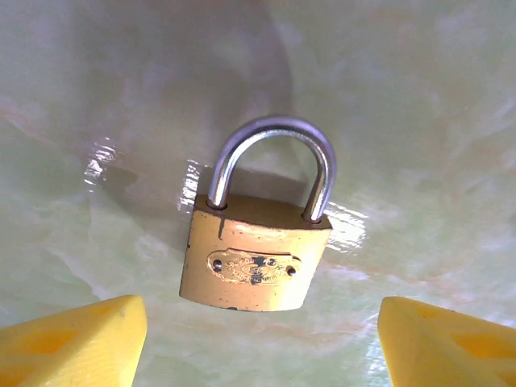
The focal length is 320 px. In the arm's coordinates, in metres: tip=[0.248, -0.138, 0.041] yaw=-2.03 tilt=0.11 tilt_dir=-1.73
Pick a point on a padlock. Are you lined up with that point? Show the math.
Padlock: pixel (255, 249)
Spot straight below the gripper: (258, 266)
Offset right in the image ≈ -0.001 m
Offset up in the image ≈ 0.007 m
Image right, in the arm's axes = (cos(yaw), sin(yaw)) = (cos(-2.03), sin(-2.03)) = (-0.443, -0.896)
Image up, in the arm's axes = (-sin(yaw), cos(yaw)) = (0.896, -0.443)
Move = offset right · image right + offset up · image up = -0.001 · (-0.443, -0.896) + 0.007 · (0.896, -0.443) = (0.007, -0.002) m
New position = tip + move = (0.248, -0.138) + (0.007, -0.002) = (0.255, -0.140) m
Length of the move = √(0.007² + (-0.002)²) = 0.007 m
Lined up (within 0.02 m)? 0.007 < 0.02, so yes
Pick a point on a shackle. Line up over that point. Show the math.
Shackle: pixel (262, 128)
Spot straight below the gripper: (258, 266)
Offset right in the image ≈ 0.002 m
Offset up in the image ≈ 0.044 m
Image right, in the arm's axes = (cos(yaw), sin(yaw)) = (cos(-2.03), sin(-2.03)) = (-0.443, -0.896)
Image up, in the arm's axes = (-sin(yaw), cos(yaw)) = (0.896, -0.443)
Move = offset right · image right + offset up · image up = 0.002 · (-0.443, -0.896) + 0.044 · (0.896, -0.443) = (0.039, -0.021) m
New position = tip + move = (0.248, -0.138) + (0.039, -0.021) = (0.287, -0.159) m
Length of the move = √(0.039² + (-0.021)²) = 0.044 m
Lined up to begin with (within 0.02 m)? 0.044 ≥ 0.02, so no
